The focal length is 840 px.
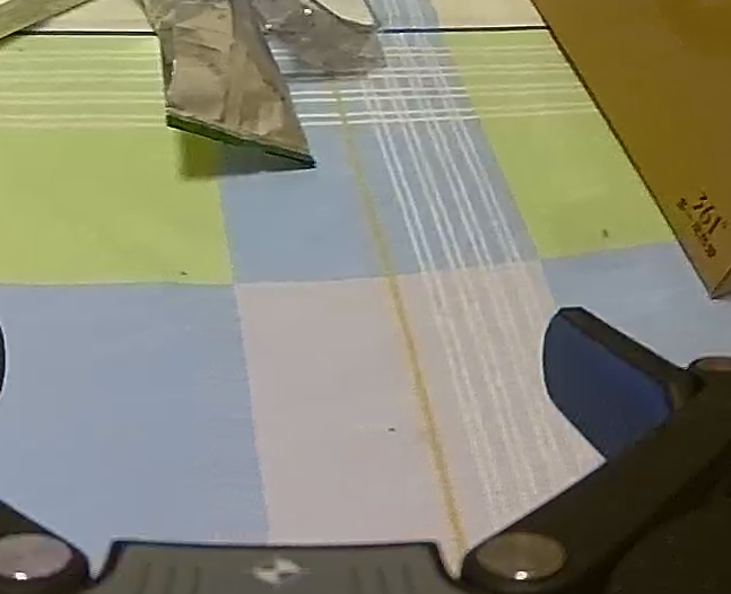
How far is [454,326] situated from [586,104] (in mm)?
185

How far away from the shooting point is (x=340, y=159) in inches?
16.38

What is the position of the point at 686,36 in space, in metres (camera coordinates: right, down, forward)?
(0.160, -0.120, 0.379)

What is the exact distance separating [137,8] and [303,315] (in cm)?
22.1

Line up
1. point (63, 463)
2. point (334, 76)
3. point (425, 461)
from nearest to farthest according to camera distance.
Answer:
1. point (63, 463)
2. point (425, 461)
3. point (334, 76)

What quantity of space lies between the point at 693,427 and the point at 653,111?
37.0 centimetres

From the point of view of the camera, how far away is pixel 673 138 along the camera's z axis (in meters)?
0.41

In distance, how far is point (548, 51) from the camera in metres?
0.50

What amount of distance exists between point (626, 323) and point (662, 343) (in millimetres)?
21

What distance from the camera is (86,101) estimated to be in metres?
0.41

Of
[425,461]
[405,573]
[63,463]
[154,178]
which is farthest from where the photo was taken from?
[154,178]

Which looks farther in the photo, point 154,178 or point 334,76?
point 334,76

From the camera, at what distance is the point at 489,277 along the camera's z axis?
1.282ft

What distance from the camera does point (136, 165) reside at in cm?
39.0

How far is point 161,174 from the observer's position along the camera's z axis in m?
0.39

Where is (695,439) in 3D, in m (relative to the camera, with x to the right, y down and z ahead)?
(0.035, 0.016, 0.084)

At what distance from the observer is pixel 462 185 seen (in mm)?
422

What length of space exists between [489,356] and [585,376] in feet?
0.80

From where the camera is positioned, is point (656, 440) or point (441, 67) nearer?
point (656, 440)

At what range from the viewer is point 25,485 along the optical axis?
29.3cm

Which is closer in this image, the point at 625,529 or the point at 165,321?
the point at 625,529

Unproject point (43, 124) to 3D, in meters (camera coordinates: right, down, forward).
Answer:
(-0.160, -0.082, 0.391)

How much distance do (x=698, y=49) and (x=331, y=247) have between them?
201 mm
